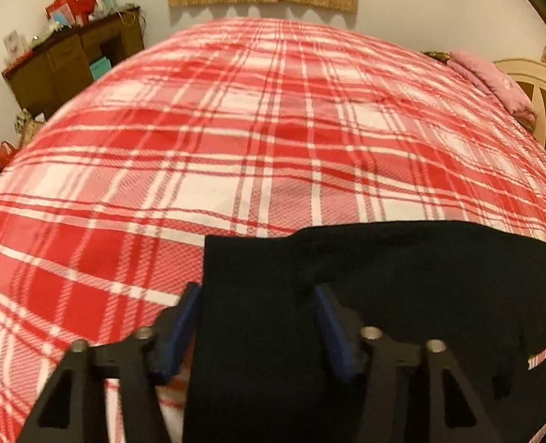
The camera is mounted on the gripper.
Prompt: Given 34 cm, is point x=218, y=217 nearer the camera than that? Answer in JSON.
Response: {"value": true}

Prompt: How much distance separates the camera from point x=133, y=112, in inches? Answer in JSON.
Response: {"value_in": 8.8}

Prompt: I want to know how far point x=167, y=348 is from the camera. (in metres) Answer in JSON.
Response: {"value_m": 0.068}

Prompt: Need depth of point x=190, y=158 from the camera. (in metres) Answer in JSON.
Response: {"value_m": 0.189}

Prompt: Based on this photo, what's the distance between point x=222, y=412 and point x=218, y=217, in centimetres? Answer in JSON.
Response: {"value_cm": 12.2}

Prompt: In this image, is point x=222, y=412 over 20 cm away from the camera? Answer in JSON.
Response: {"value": false}

